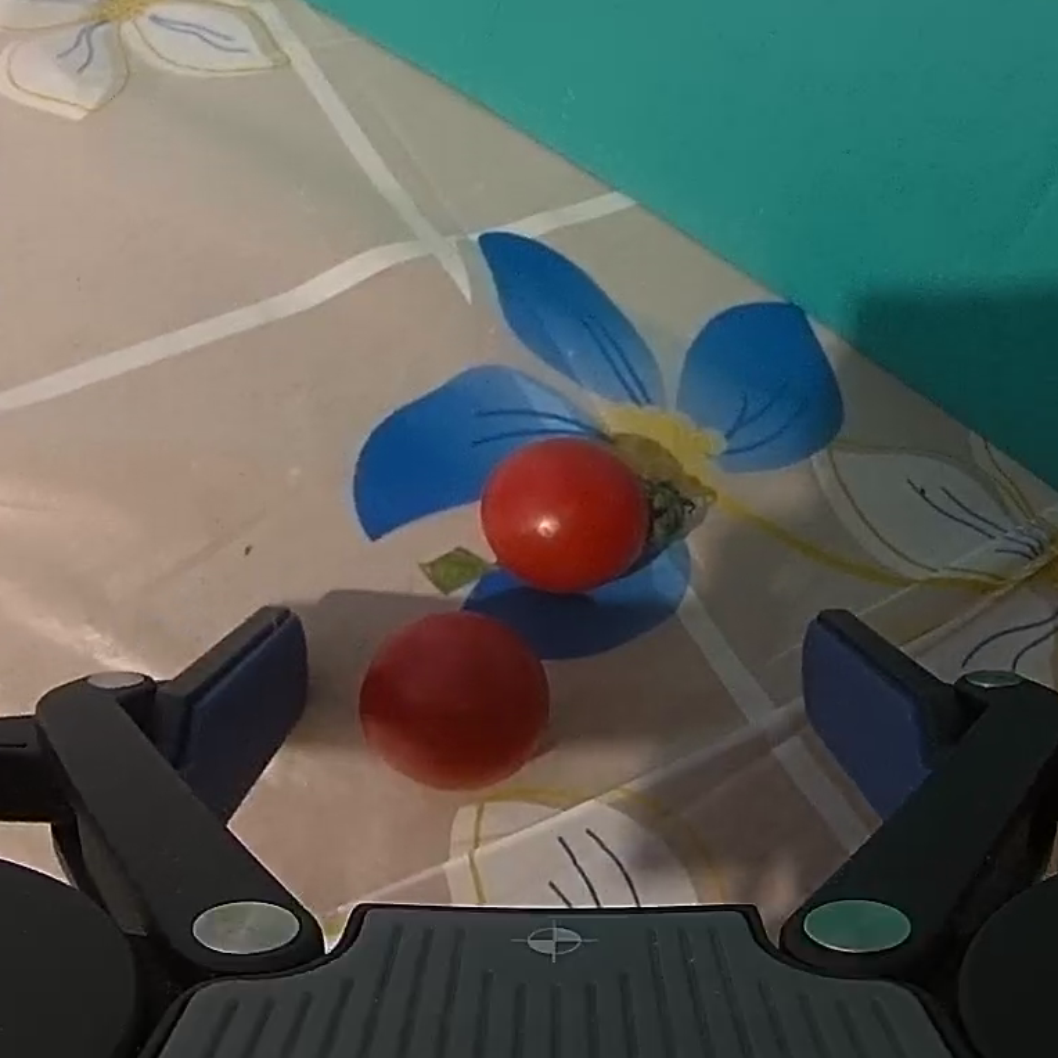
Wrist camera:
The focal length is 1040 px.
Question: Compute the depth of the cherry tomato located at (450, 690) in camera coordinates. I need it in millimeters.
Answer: 144mm from the camera.

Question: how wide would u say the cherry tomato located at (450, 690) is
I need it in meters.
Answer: 0.028m wide.

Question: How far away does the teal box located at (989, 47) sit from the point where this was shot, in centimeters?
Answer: Estimated at 16.1cm.

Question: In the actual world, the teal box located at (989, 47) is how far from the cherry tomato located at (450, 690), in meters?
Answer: Approximately 0.137m.

